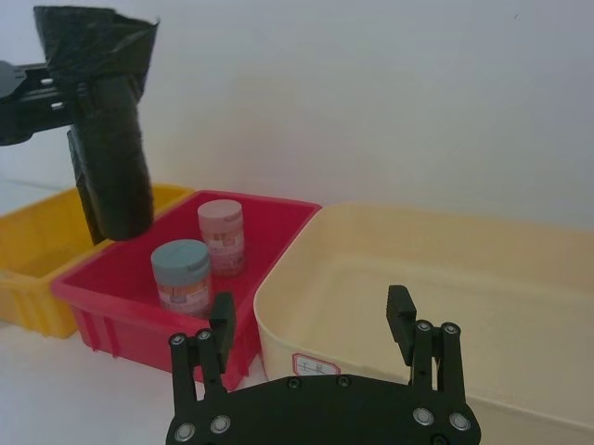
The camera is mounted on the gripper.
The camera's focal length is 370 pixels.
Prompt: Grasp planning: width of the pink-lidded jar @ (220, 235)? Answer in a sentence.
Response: From the image, the width of the pink-lidded jar @ (220, 235) is estimated at 4.5 cm.

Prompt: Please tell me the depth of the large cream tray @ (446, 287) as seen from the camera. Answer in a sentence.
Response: The camera sees the large cream tray @ (446, 287) at a depth of 40.6 cm.

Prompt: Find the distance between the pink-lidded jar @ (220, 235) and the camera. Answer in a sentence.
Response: Judging by eye, the pink-lidded jar @ (220, 235) is 39.6 cm from the camera.

